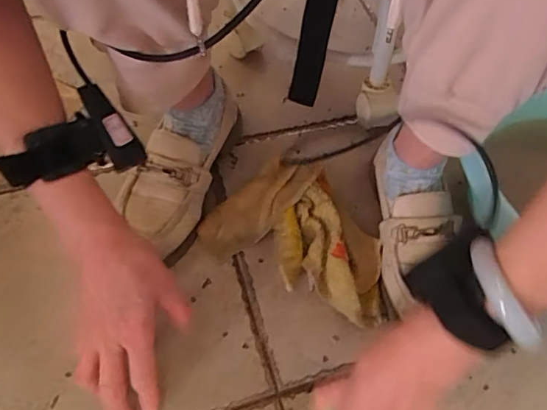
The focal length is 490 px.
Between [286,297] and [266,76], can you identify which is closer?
[286,297]

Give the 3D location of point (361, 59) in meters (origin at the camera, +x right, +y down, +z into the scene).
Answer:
(0.105, -0.173, 0.579)

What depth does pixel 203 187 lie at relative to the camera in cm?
52.2

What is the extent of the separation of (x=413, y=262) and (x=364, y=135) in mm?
201

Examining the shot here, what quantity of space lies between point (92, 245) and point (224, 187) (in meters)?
0.21

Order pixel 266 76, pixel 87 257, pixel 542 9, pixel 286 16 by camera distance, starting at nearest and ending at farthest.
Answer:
pixel 542 9 < pixel 87 257 < pixel 266 76 < pixel 286 16

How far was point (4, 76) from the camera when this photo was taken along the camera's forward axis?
1.131ft

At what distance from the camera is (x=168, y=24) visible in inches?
13.89

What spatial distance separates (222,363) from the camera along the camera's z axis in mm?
465

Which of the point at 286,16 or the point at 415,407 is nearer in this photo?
the point at 415,407

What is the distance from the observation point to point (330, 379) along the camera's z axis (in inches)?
17.84

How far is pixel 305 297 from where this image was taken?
0.50 metres

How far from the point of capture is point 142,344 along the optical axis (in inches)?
15.75

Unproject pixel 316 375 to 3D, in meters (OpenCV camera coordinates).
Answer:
(0.041, 0.160, 0.456)

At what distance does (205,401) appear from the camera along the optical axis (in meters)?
0.45

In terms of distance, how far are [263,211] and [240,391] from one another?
179mm

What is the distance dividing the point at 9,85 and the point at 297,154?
0.33 m

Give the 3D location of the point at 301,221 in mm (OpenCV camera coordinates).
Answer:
(30, 17, 513)

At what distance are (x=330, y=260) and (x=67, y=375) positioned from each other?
26.6 centimetres

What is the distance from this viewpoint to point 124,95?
1.389 ft

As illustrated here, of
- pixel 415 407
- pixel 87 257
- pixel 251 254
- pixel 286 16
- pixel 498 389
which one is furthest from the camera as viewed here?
pixel 286 16

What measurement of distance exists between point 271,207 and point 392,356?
0.776 ft

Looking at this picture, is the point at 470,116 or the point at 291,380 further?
the point at 291,380
